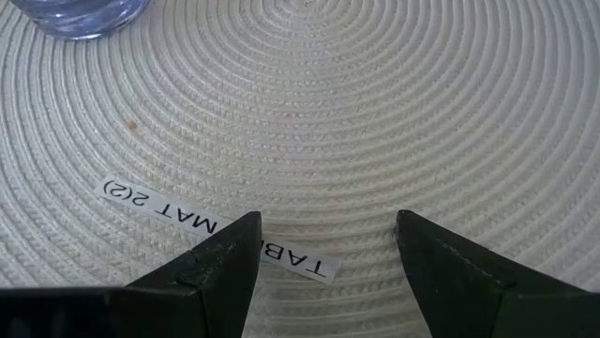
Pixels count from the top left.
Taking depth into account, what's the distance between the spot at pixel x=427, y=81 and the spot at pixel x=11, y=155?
17.0 cm
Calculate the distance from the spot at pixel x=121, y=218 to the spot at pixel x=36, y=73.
8.3 cm
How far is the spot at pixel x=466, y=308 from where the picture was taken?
6.9 cm
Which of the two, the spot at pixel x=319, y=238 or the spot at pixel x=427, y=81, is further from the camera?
the spot at pixel x=427, y=81
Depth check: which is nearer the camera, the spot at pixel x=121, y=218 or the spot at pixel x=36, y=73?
the spot at pixel x=121, y=218
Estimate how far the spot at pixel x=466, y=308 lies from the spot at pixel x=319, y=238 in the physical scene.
4.9 cm
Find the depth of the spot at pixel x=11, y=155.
11.8 cm
